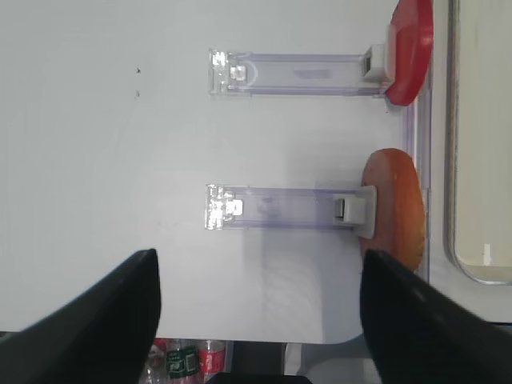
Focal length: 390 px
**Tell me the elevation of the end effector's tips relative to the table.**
21 centimetres.

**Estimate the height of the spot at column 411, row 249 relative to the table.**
9 centimetres.

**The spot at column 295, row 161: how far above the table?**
0 centimetres.

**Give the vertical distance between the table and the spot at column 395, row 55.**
5 centimetres.

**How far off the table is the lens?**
33 centimetres.

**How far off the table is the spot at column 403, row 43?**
6 centimetres.

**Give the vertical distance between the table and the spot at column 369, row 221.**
5 centimetres.

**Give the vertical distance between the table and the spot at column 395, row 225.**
9 centimetres.

